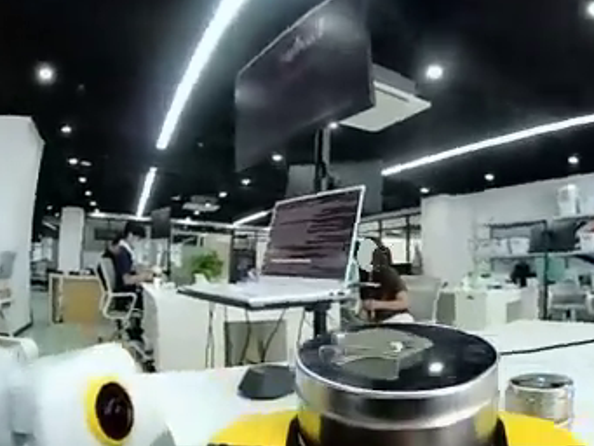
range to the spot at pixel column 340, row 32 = 0.76 m
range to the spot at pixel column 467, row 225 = 5.52 m
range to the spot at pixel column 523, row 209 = 4.85 m
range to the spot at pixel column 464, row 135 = 4.46 m
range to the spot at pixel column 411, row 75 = 3.42 m
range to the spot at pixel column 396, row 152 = 5.29 m
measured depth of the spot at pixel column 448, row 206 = 5.77 m
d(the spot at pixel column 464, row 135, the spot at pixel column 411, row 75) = 1.53 m
